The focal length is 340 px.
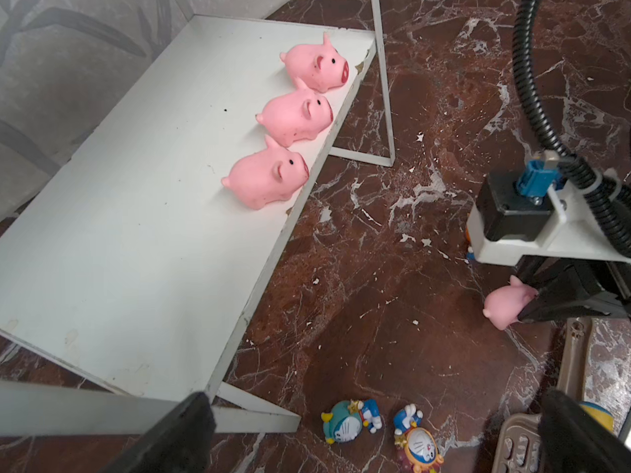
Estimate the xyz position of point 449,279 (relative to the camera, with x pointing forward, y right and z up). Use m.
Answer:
(0.332, 0.140, -0.042)

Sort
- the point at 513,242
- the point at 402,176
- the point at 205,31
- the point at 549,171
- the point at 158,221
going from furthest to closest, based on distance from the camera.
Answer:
1. the point at 402,176
2. the point at 205,31
3. the point at 158,221
4. the point at 513,242
5. the point at 549,171

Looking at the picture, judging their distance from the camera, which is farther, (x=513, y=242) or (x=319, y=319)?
(x=319, y=319)

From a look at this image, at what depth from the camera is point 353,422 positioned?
0.935 ft

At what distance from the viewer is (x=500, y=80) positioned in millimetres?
422

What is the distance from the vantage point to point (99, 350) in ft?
0.707

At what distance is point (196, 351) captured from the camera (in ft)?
0.647

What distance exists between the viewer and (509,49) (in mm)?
442

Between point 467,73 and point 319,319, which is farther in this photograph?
point 467,73

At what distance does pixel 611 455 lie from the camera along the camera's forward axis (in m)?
0.060

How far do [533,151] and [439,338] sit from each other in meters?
0.244

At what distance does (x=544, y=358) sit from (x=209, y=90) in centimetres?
36.6

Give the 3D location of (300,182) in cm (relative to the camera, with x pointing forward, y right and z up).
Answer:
(21.7, -0.7, 3.2)

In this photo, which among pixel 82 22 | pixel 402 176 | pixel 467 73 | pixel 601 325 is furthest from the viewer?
pixel 82 22

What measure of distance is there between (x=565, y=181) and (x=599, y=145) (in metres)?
0.278

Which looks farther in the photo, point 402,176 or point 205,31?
point 402,176

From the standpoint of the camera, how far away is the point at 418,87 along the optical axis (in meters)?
0.456

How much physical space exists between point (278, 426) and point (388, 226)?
21.0 cm

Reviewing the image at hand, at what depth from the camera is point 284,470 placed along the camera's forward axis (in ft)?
1.014

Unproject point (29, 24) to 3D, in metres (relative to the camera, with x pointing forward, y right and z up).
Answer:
(0.490, -0.354, 0.254)

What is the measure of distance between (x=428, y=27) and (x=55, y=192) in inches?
20.44

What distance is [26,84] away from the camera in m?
0.521

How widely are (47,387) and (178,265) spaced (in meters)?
0.112
